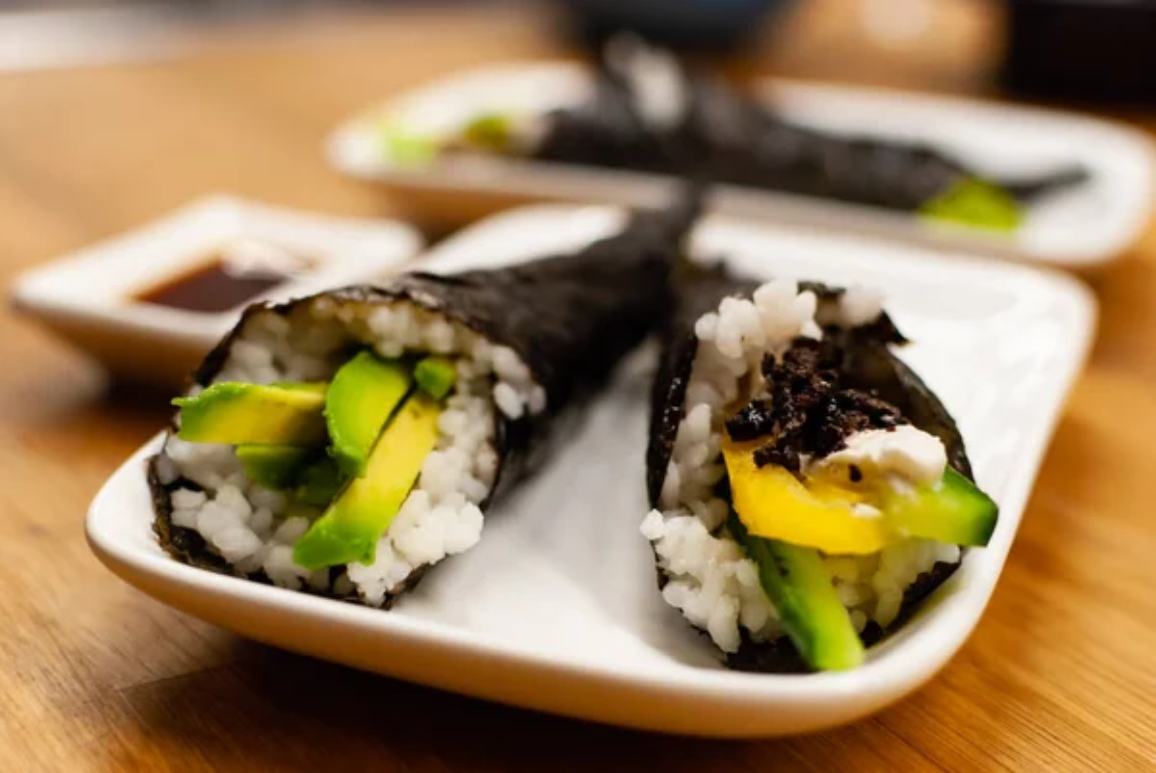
**Question:** Compared to the sushi hand roll seen at [395, 411], how much farther from the lens is the small white sauce dish seen at [182, 253], in cm? Round it. Tell me briefly.
**Answer:** 11 cm, approximately.

**Question:** Tell me how far into the scene the avocado slice seen at [372, 490] sits, measured from the camera. (in cm) Round it. Tell me briefly.
**Answer:** Somewhere near 30 cm.

**Question:** Check which of point [110, 660] and the temaki sushi roll seen at [750, 143] is farther from the camera. Tell me briefly.
**Answer:** The temaki sushi roll seen at [750, 143] sits farther back.

**Question:** Give the depth of point [850, 172] relative to the camera. (in cm) Round it. Tell me briefly.
**Answer:** I'd estimate 49 cm.

**Question:** What's the camera's distance to the white square plate seen at [588, 515], in cm? Round it. Tell me briefly.
**Answer:** 33 cm from the camera.

**Question:** Which is the more faraway one, point [742, 642] or point [228, 243]? Tell me briefly.
**Answer:** The more distant is point [228, 243].

**Question:** Estimate the distance that separates the white square plate seen at [588, 515] and the temaki sushi roll seen at [750, 143]. (in cm) Round it. Tell me briefly.
**Answer:** 20 cm or so.

